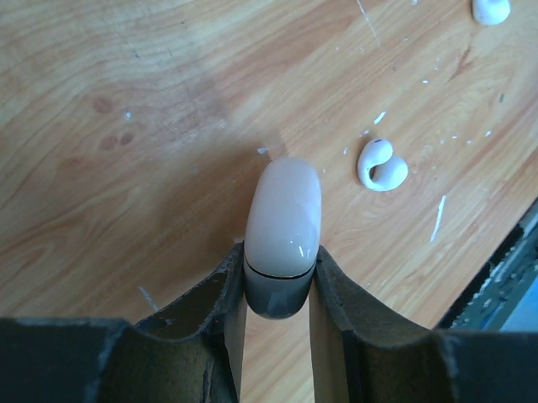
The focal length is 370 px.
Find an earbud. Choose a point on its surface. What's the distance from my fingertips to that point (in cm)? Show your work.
Where the fingertips would meet: pixel (279, 251), depth: about 14.9 cm
Earbud: pixel (378, 158), depth: about 17.6 cm
Ahead = object depth - fingertip depth = 17.6 - 14.9 = 2.7 cm
Right of the fingertips: about 4.7 cm
Down from the fingertips: about -4.1 cm
Total distance = sqrt(ahead^2 + right^2 + down^2) = sqrt(2.7^2 + 4.7^2 + (-4.1)^2) = 6.8 cm
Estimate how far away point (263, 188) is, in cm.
12.2
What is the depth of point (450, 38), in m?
0.196
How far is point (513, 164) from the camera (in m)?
0.309
